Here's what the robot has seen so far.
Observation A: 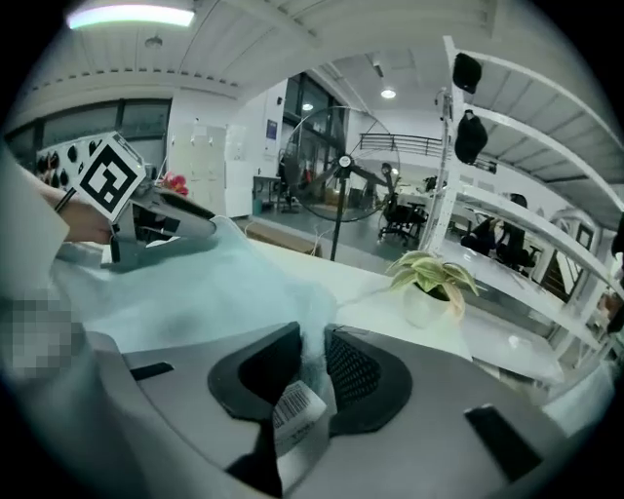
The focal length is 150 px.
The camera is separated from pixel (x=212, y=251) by 19.7 centimeters.
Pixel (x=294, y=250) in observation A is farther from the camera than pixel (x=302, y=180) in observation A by 70.6 centimeters.
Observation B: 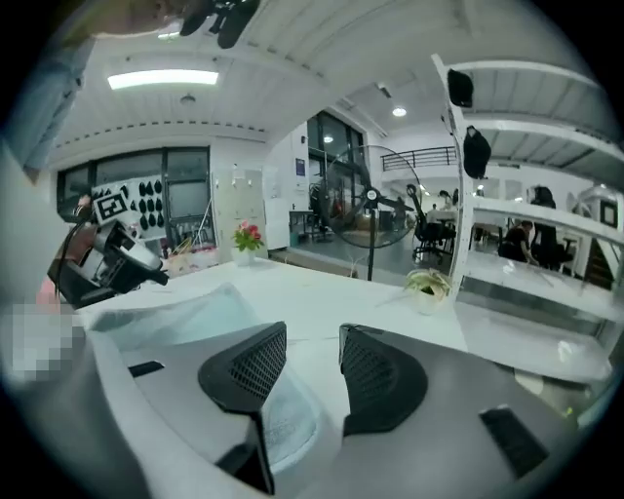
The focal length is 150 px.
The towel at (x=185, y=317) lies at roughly 21.4 centimeters from the camera.
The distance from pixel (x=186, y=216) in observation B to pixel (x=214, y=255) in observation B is 106.2 centimeters.
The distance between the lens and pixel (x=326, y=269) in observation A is 22.4 centimeters.
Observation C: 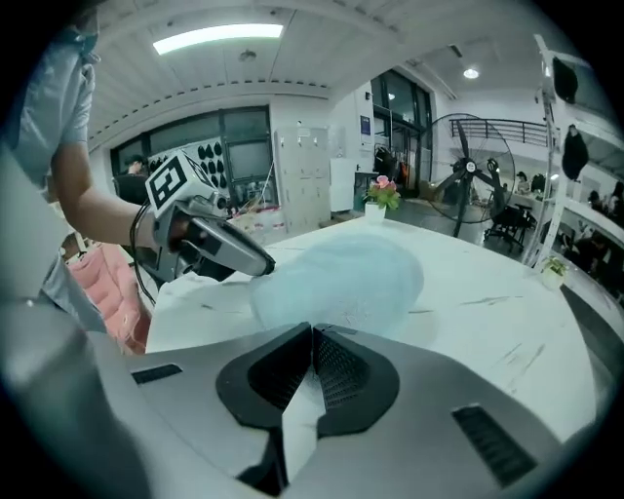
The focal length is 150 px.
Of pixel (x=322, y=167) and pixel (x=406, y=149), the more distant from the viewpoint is pixel (x=406, y=149).
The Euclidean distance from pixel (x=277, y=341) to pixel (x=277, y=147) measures 279.1 centimeters.
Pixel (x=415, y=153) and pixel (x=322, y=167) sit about 403.9 centimeters from each other.
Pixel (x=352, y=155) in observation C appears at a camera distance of 286.6 centimeters.
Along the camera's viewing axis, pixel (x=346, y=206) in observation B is 110.6 centimeters out.
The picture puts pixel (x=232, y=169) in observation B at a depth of 218.7 centimeters.
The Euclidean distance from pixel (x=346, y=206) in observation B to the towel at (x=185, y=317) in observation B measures 113.2 centimeters.
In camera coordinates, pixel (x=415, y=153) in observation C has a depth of 383.5 centimeters.
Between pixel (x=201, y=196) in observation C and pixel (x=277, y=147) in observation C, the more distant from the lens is pixel (x=277, y=147) in observation C.
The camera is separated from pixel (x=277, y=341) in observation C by 7.9 centimeters.
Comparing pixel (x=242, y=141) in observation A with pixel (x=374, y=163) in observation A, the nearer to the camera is pixel (x=374, y=163) in observation A.
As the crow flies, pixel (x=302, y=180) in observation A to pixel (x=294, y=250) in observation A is 85.1 centimeters.
